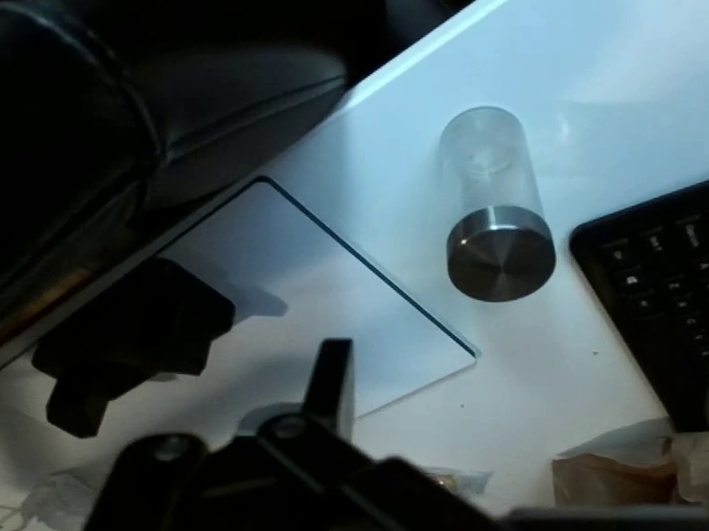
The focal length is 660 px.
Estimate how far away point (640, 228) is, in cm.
34.8
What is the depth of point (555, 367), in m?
0.464
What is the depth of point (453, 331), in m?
0.432
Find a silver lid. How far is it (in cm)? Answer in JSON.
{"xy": [499, 246], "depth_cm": 26.0}
